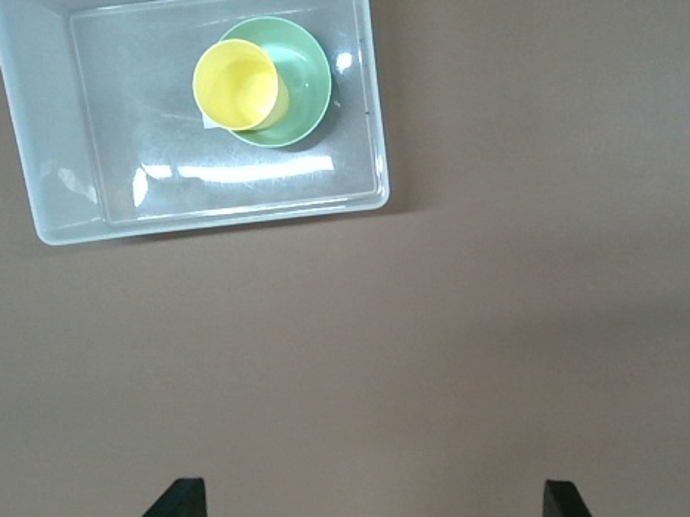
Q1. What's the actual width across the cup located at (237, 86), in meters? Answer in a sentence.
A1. For the cup located at (237, 86), the width is 0.077 m.

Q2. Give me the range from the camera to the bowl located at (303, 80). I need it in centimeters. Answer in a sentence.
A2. Along the camera's viewing axis, the bowl located at (303, 80) is 58.7 cm out.

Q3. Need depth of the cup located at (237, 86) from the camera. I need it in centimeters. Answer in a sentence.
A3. In this image, the depth of the cup located at (237, 86) is roughly 53.9 cm.

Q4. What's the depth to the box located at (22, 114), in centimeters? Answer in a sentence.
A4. The distance between the lens and the box located at (22, 114) is 50.4 cm.

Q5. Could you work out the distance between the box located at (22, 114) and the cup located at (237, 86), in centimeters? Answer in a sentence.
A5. In the real scene, the box located at (22, 114) and the cup located at (237, 86) are separated by 18.7 cm, point to point.

